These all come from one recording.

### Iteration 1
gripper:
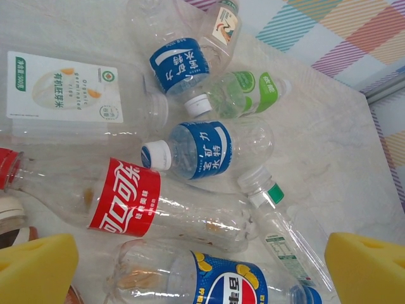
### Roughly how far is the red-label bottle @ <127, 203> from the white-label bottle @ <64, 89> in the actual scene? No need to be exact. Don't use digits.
One hundred thirteen millimetres

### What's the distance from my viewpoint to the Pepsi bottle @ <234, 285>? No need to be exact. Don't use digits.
Two hundred fourteen millimetres

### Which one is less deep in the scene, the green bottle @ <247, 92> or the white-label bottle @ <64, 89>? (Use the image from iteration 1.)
The white-label bottle


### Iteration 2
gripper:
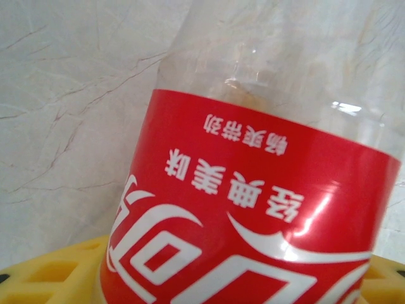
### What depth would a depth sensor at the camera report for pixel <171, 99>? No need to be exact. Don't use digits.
Sixty-one millimetres

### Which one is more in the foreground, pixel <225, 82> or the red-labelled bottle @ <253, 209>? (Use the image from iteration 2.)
The red-labelled bottle @ <253, 209>

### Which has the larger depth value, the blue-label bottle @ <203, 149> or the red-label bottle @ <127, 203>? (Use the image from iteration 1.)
The blue-label bottle


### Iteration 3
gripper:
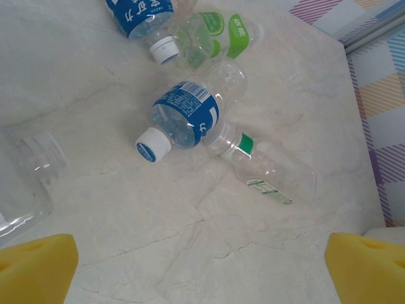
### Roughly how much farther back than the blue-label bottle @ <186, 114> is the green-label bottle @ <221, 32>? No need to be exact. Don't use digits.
Sixty-eight millimetres

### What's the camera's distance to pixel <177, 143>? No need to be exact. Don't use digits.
Two hundred sixty-nine millimetres

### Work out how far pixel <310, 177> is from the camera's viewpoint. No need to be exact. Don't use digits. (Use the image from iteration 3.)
Three hundred thirty-four millimetres

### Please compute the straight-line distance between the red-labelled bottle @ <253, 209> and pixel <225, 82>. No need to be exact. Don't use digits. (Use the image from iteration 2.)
Sixty-one millimetres


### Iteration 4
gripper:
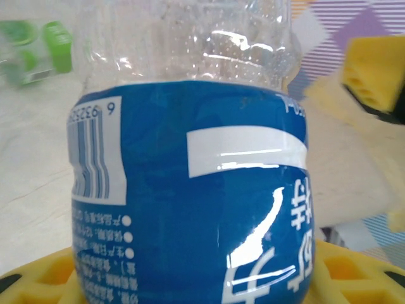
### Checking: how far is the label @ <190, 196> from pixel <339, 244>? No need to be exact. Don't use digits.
Seven hundred seventy millimetres

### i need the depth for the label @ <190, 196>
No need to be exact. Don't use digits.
Fifty-two millimetres

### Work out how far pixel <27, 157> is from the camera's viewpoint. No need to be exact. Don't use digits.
Two hundred sixty-four millimetres

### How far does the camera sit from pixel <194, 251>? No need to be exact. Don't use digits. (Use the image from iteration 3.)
Two hundred eighty millimetres


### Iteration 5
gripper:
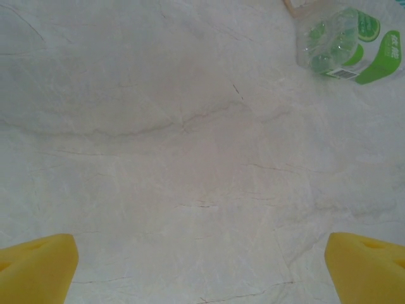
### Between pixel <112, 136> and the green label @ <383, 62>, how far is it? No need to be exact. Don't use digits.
Two hundred seventy-six millimetres

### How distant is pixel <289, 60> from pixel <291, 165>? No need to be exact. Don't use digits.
One hundred sixteen millimetres

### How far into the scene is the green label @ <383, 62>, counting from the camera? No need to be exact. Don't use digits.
Two hundred fifty-three millimetres

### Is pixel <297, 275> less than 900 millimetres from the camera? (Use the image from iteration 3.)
Yes


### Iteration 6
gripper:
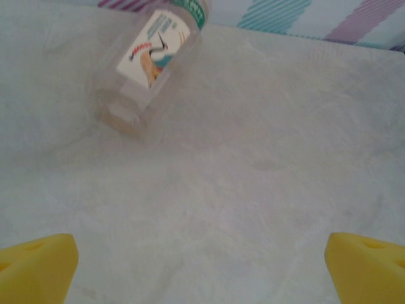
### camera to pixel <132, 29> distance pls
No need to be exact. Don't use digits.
One hundred ninety-three millimetres

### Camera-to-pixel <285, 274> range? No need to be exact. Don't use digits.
Two hundred thirty millimetres

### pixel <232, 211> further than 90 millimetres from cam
Yes

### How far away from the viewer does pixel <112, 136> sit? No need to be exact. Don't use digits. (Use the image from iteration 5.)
One hundred eighty-nine millimetres

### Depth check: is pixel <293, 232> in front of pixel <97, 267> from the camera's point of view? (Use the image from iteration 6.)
No

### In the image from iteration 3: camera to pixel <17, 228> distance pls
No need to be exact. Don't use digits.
One hundred sixty-two millimetres

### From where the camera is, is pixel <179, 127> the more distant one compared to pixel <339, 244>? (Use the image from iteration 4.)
No

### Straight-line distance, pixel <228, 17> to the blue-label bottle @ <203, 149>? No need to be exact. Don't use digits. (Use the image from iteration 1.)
Two hundred twenty-nine millimetres

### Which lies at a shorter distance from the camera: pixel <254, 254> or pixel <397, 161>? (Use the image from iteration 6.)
Pixel <254, 254>

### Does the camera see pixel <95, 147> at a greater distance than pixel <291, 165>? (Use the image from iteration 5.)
No

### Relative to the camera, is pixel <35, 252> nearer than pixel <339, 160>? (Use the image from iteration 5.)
Yes

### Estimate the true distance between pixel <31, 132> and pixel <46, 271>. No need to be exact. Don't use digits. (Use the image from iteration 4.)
Two hundred sixty-six millimetres

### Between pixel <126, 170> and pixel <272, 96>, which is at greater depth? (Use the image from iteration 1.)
Pixel <272, 96>

